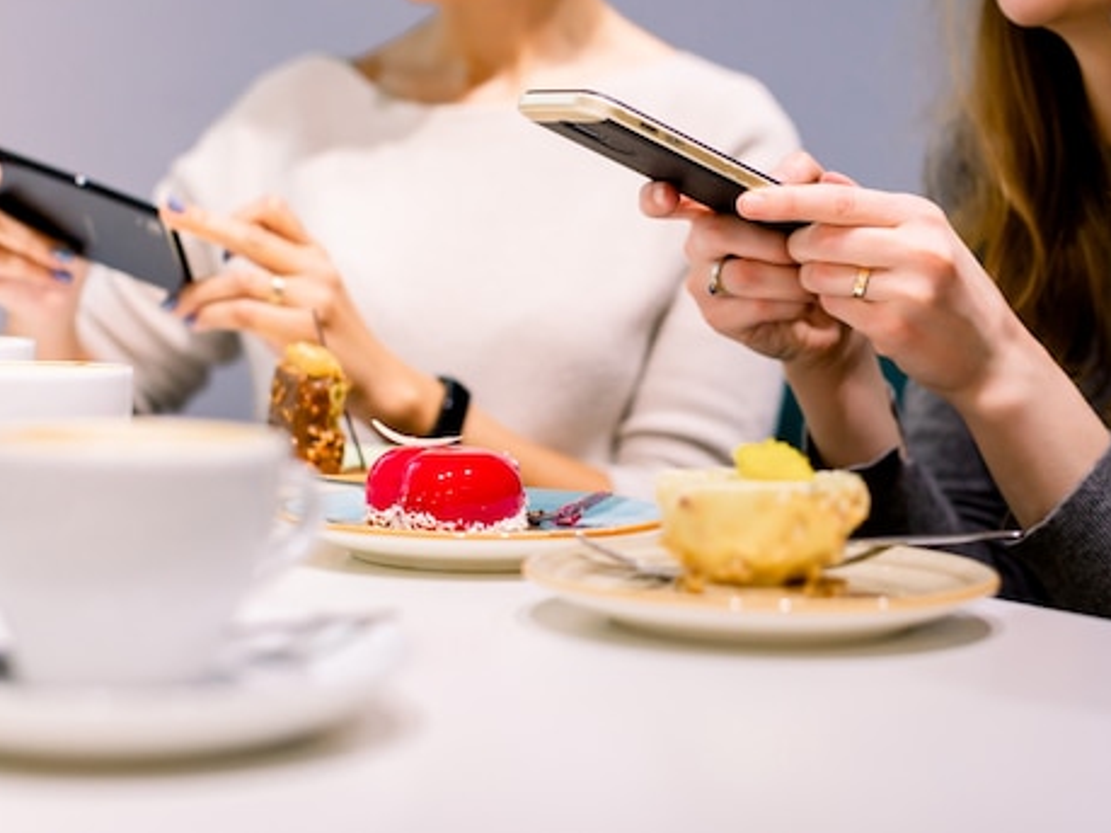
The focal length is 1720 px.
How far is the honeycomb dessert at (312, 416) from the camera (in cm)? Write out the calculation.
Edges: (313, 343), (307, 463)
Actual span across the view ≈ 9.8 cm
Span in the image = √((313 - 307)² + (463 - 343)²) = 120 px
Distance = focal length × actual span / span in the image = 1720 × 9.8 / 120 = 140.5 cm
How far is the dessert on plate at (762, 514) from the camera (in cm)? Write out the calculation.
Edges: (659, 509), (869, 509)
Actual span across the view ≈ 10.0 cm
Span in the image = 869 - 659 = 210 px
Distance = focal length × actual span / span in the image = 1720 × 10.0 / 210 = 81.9 cm
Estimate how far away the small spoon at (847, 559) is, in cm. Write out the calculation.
Edges: (581, 545), (1017, 542)
Actual span across the view ≈ 22.4 cm
Span in the image = √((1017 - 581)² + (545 - 542)²) = 436 px
Distance = focal length × actual span / span in the image = 1720 × 22.4 / 436 = 88.4 cm
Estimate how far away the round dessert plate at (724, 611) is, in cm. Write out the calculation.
Edges: (524, 578), (999, 587)
Actual span across the view ≈ 21.5 cm
Span in the image = √((999 - 524)² + (587 - 578)²) = 475 px
Distance = focal length × actual span / span in the image = 1720 × 21.5 / 475 = 77.9 cm
